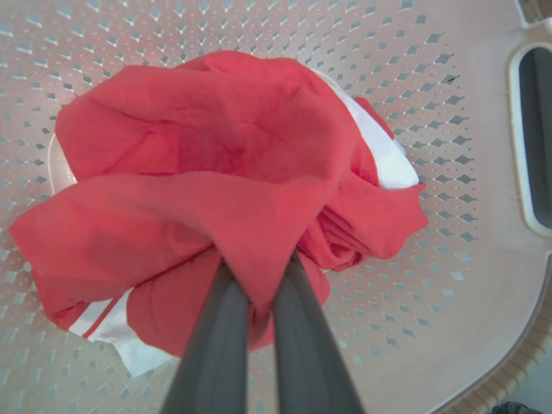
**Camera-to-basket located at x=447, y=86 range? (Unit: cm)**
17.1 centimeters.

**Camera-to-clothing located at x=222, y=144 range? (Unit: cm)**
14.4 centimeters.

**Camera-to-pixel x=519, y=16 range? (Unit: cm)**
12.6 centimeters.

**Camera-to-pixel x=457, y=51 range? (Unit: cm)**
15.6 centimeters.

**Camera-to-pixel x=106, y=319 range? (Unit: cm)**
15.9 centimeters.

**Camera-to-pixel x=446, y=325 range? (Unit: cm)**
17.1 centimeters.

